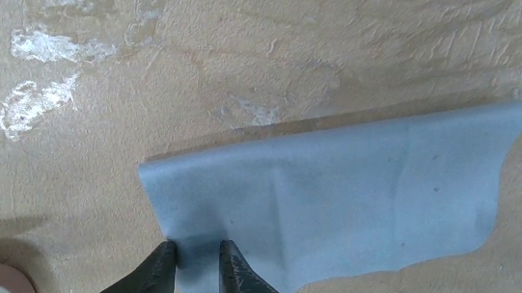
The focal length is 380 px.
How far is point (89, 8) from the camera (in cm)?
12.0
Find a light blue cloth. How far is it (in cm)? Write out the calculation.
Pixel: (394, 194)
Edge pixels: (164, 234), (498, 181)
Size in pixels = sqrt((498 - 164)**2 + (234 - 181)**2) = 338 px
Real size ~ 13.5 cm
Depth = focal length * real size / size in pixels = 380 * 13.5 / 338 = 15.2 cm
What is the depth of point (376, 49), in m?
0.131
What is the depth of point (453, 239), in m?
0.158
